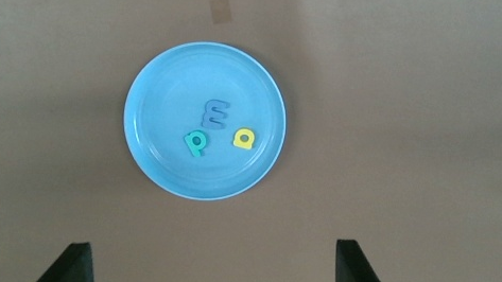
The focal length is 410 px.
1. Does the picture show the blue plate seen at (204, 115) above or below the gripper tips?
above
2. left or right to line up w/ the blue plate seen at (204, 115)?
left
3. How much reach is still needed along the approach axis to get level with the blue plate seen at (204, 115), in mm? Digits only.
357
